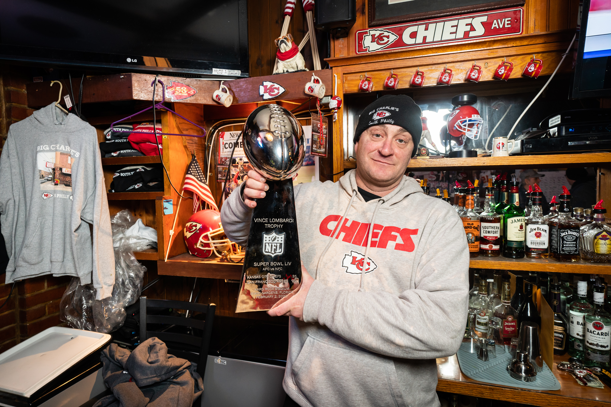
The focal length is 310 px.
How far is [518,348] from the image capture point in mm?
1336

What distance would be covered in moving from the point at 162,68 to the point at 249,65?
511mm

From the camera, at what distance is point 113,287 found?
1.73 meters

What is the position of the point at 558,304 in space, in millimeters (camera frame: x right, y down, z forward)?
(1142, 455, 1419)

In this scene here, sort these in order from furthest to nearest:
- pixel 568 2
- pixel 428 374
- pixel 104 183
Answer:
pixel 104 183 > pixel 568 2 > pixel 428 374

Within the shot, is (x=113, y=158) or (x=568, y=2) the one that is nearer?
(x=568, y=2)

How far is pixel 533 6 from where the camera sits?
4.36 feet

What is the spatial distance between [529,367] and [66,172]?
226cm

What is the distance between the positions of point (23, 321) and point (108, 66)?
4.90 ft

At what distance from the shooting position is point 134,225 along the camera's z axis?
1.87m

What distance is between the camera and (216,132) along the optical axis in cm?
198

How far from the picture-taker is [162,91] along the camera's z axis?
157cm

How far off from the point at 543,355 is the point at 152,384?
1669 mm

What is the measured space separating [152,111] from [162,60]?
0.93 ft

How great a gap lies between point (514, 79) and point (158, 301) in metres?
2.01

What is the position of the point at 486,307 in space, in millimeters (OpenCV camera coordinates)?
(848, 489, 1475)

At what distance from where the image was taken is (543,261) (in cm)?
128

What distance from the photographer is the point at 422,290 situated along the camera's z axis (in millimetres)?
894

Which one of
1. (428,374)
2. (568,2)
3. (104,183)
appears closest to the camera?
(428,374)

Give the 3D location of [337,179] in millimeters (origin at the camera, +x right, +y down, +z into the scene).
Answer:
(158, -118, 1543)

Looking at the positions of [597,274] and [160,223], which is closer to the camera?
[597,274]

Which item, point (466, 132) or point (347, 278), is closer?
point (347, 278)

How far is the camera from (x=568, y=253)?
4.19 feet
